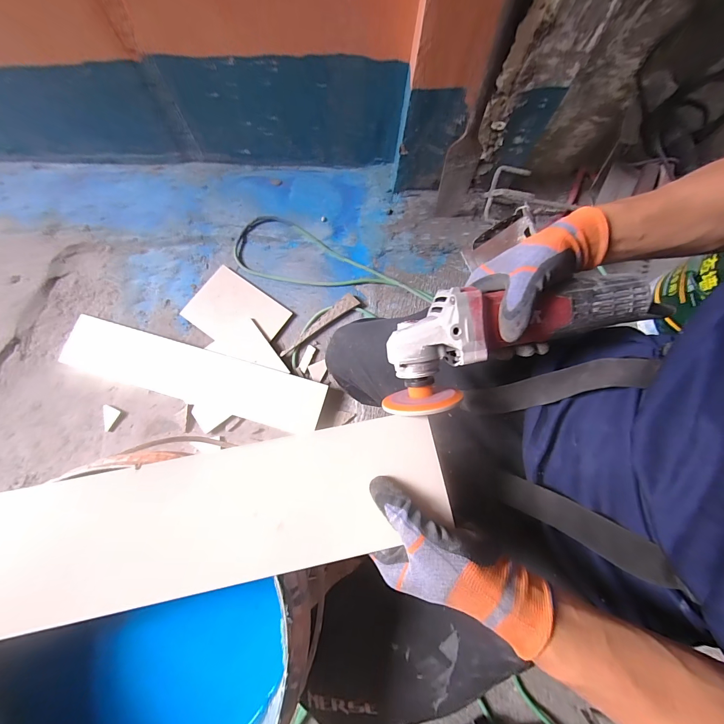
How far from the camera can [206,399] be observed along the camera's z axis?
0.638 m

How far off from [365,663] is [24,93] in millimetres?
1034

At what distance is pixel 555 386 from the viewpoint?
1.128 ft

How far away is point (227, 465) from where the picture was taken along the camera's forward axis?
29.0 cm

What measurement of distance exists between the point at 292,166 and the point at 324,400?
0.563m

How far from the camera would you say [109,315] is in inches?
27.04

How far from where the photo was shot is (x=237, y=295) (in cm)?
69.5

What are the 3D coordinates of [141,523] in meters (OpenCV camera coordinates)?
(-0.185, 0.136, 0.276)

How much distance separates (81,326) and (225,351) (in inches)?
11.95

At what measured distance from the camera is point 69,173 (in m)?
0.729

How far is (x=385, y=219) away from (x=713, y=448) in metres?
0.692

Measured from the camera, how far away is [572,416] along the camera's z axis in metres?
0.334

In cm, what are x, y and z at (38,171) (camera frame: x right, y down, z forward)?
(-72.4, -42.6, 73.5)

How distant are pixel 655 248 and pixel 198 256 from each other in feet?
2.545

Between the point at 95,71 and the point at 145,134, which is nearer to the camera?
the point at 95,71

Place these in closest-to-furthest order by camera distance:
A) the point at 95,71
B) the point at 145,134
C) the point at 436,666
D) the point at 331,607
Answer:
the point at 436,666
the point at 331,607
the point at 95,71
the point at 145,134

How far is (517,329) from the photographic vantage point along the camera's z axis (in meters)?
0.280

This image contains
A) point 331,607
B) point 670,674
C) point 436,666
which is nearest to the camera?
point 670,674

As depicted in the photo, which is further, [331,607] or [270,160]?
[270,160]

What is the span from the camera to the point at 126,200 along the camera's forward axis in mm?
731

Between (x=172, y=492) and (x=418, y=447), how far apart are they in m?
0.218

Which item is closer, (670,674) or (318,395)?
(670,674)

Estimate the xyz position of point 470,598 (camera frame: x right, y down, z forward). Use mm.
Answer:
(78, 171, 238)
